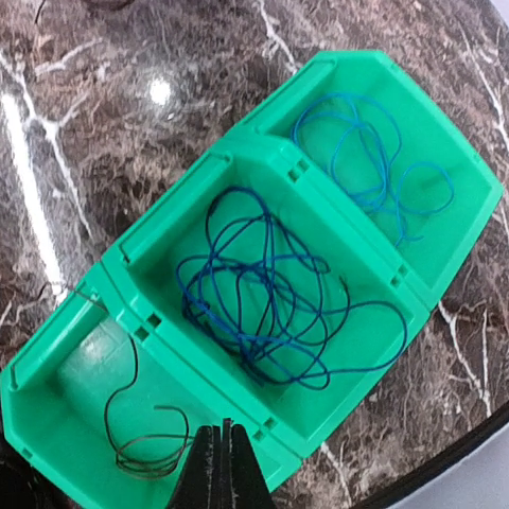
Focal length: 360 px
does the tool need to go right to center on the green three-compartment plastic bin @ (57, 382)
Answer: No.
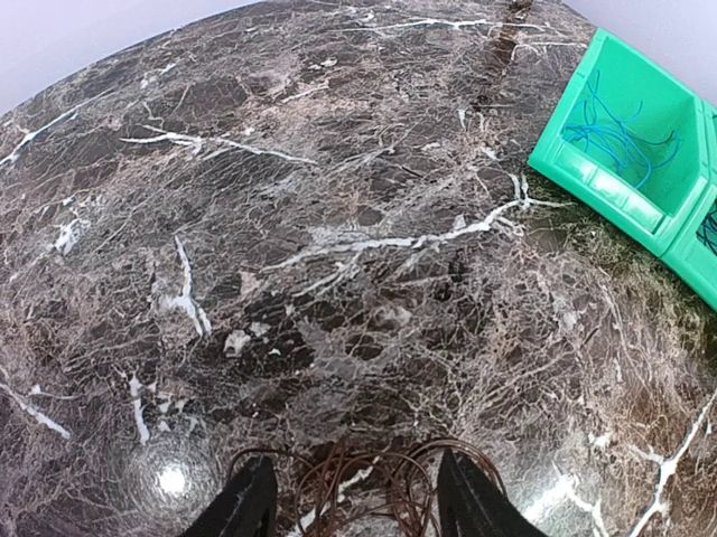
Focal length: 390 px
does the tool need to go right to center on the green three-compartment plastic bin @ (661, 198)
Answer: Yes.
